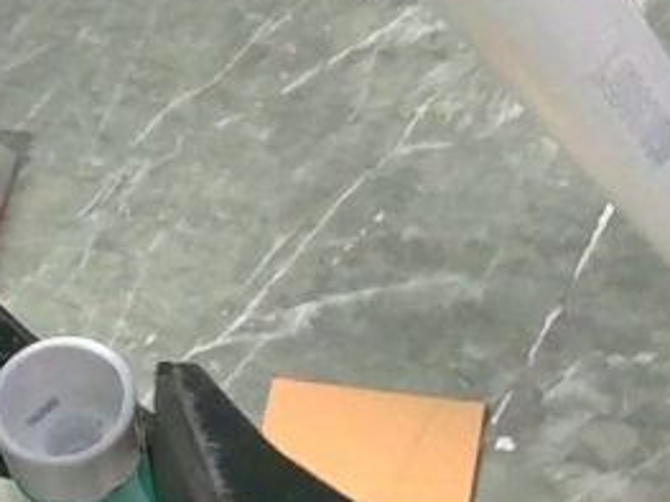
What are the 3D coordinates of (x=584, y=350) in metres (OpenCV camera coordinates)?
(0.100, 0.041, 0.494)

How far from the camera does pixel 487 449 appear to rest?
49.8 cm

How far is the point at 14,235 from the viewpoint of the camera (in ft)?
2.258

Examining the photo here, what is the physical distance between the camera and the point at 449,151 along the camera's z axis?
1.820ft

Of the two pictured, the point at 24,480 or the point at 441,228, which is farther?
the point at 441,228

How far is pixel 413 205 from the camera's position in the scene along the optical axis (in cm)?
55.5

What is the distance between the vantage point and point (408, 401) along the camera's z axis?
0.520m

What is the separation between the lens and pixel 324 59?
2.004 feet

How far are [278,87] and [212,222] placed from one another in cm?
8.3

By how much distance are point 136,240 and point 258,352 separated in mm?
115

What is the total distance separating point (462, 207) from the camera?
542 mm

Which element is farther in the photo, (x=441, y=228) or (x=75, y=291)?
(x=75, y=291)

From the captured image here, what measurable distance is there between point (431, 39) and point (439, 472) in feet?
0.717

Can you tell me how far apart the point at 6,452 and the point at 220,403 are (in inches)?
1.58

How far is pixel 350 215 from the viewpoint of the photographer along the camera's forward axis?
0.570 m

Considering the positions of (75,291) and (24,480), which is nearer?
(24,480)

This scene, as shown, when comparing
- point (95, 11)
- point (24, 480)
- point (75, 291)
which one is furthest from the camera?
point (95, 11)

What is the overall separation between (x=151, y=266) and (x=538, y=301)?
0.724 feet

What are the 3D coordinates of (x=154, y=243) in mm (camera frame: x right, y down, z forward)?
(-104, -4, 628)

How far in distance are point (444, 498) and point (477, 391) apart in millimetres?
49

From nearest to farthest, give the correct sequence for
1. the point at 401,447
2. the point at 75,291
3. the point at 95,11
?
the point at 401,447, the point at 75,291, the point at 95,11

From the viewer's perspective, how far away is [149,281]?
621mm

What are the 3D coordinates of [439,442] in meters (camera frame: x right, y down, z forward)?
(0.043, 0.084, 0.507)
